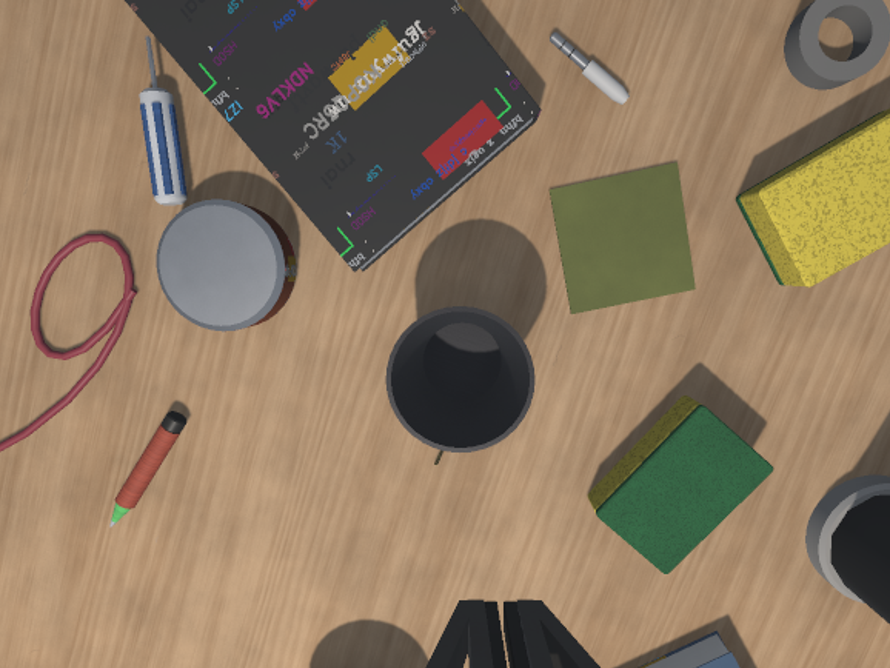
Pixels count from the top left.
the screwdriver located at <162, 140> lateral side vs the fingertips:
left
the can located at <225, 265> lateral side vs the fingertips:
left
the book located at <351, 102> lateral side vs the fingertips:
left
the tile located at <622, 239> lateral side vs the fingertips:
right
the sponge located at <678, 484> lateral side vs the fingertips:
right
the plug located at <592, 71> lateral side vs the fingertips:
right
